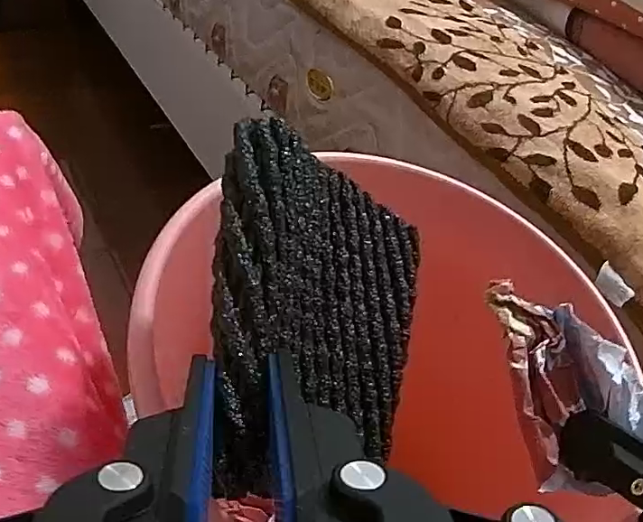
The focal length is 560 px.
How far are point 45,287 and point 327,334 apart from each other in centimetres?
12.3

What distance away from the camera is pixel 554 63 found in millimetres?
512

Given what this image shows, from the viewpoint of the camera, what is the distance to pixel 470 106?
0.454 m

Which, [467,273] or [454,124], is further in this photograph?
[454,124]

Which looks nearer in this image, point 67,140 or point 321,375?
point 321,375

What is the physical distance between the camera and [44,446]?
155 millimetres

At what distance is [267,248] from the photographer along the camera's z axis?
134mm

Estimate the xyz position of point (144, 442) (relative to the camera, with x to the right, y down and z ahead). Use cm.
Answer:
(-2.9, 3.1, 8.7)

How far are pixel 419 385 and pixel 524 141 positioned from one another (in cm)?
22.1

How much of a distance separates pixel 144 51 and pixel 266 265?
962 mm

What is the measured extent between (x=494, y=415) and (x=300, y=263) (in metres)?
0.218

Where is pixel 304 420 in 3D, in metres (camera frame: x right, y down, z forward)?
(-0.002, 0.028, 0.095)

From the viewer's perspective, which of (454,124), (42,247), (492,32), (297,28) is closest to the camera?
(42,247)

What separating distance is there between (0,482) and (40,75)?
117.8 cm

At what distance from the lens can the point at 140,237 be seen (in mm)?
882

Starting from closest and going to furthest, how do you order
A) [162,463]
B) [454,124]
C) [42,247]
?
[162,463]
[42,247]
[454,124]

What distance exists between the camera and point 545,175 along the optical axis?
413 millimetres

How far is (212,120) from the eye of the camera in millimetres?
812

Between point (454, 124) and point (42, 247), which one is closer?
point (42, 247)

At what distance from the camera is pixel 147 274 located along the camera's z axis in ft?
0.586

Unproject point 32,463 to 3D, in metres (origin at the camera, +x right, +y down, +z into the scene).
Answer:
(-0.089, 0.067, 0.151)

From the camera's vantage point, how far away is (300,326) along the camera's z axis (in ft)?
0.441

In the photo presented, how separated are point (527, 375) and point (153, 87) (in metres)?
0.929
